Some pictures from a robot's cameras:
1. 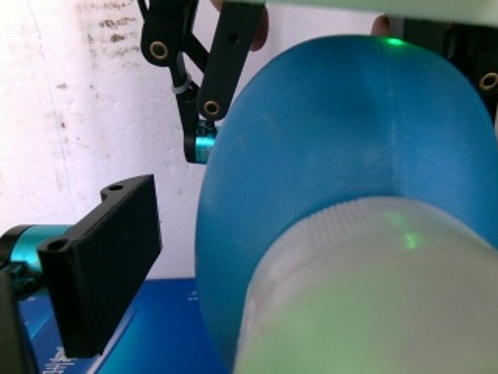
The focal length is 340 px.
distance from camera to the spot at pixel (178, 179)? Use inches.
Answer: 12 inches
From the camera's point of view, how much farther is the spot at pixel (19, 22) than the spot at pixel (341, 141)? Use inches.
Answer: 8 inches
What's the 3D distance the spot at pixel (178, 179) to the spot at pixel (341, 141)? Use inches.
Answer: 10 inches
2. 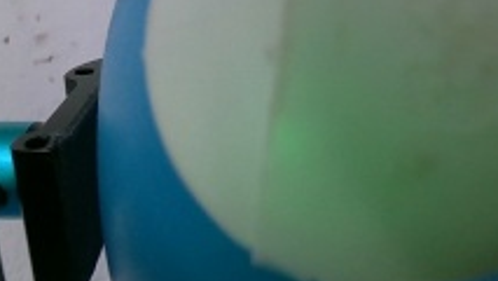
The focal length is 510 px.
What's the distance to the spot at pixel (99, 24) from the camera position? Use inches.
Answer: 9 inches
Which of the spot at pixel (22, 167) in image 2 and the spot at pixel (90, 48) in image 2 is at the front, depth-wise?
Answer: the spot at pixel (22, 167) in image 2
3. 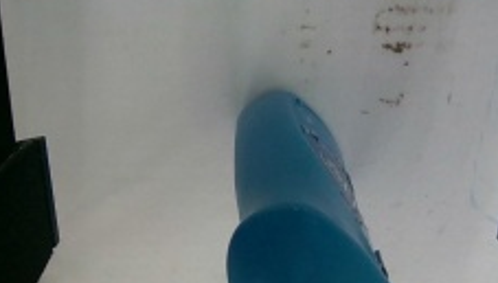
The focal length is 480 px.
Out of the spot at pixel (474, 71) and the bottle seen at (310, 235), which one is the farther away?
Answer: the spot at pixel (474, 71)
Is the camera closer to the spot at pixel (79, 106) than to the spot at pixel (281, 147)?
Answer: nope
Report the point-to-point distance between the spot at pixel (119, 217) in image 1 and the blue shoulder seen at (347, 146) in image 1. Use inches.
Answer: 2 inches
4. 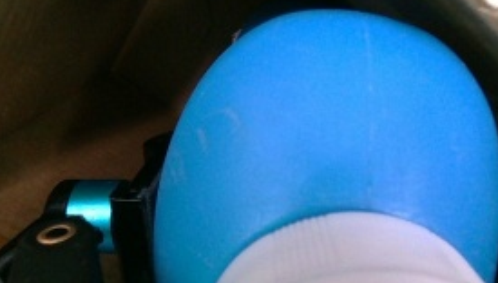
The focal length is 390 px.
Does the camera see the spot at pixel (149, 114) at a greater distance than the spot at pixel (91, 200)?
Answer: yep
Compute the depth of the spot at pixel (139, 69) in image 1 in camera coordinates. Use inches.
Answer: 11 inches
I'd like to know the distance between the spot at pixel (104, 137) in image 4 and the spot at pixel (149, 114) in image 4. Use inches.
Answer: 2 inches
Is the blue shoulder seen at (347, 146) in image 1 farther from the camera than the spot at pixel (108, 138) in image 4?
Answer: nope
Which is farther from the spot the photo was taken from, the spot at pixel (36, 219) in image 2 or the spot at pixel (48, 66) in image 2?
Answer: the spot at pixel (48, 66) in image 2
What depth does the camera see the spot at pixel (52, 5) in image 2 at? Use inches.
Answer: 9 inches
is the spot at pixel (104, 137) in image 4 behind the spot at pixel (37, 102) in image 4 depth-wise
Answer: yep
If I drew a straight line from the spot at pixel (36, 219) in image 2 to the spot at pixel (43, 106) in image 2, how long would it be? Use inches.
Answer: 6 inches
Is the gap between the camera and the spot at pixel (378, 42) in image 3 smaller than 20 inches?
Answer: yep
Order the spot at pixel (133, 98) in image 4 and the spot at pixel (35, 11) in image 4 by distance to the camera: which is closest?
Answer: the spot at pixel (35, 11) in image 4
